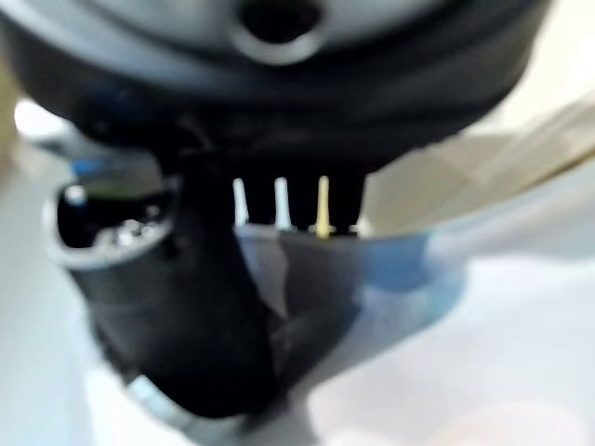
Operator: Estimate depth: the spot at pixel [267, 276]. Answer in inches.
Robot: The camera is 4.4 inches from the spot at pixel [267, 276].
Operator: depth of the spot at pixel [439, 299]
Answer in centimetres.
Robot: 10.5 centimetres.
